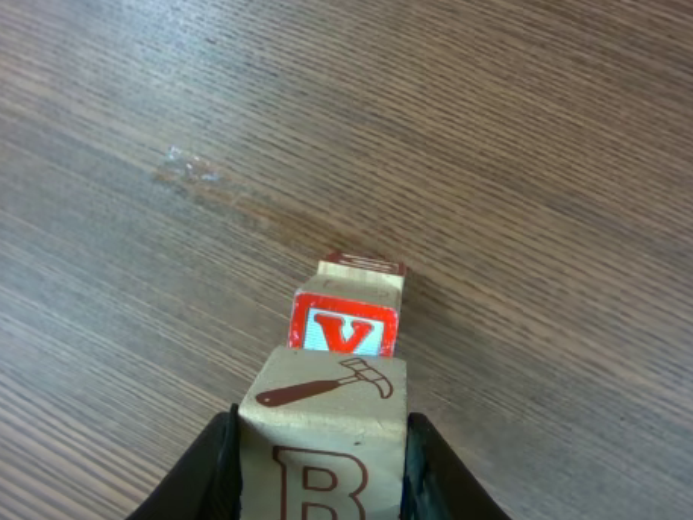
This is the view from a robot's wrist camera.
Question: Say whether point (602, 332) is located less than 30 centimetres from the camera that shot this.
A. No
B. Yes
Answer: B

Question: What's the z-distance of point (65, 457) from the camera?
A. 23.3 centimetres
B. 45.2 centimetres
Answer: A

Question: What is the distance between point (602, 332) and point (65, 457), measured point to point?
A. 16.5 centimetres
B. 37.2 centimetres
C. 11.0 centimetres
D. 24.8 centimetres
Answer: D

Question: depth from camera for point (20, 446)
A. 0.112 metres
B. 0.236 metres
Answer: B

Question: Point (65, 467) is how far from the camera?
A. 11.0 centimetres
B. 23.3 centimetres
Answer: B

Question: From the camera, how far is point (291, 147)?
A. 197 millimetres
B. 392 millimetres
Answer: A

